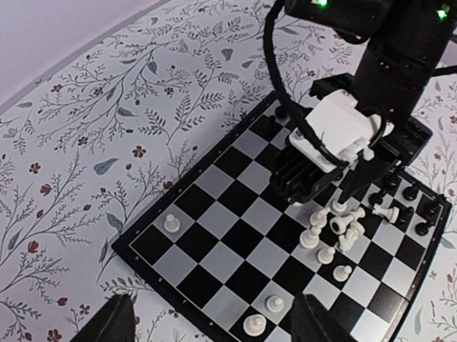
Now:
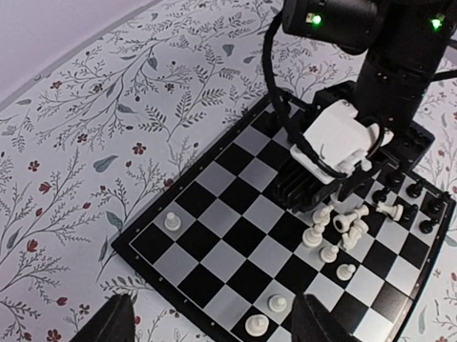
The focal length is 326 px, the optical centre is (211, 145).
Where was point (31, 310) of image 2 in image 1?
[31, 310]
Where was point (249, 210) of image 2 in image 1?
[247, 212]
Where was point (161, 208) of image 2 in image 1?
[161, 210]
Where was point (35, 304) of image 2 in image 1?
[36, 304]
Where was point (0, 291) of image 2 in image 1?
[1, 291]
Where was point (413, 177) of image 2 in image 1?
[409, 180]
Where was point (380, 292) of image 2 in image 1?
[376, 294]
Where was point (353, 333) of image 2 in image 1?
[350, 333]
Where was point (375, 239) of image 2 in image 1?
[371, 241]
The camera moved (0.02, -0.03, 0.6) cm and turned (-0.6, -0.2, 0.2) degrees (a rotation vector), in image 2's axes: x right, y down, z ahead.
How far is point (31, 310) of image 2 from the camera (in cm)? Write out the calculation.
In image 1: (31, 310)
Lens distortion: too large to triangulate
Depth ≈ 27.3 cm
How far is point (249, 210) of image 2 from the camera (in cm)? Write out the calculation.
In image 1: (247, 212)
Lens distortion: small
Without the rotation = (247, 212) rotated by (0.6, 0.2, -0.2) degrees = (248, 208)
Parallax in y = 208 − 210 = -2 px, too small to triangulate
Depth ≈ 32.0 cm
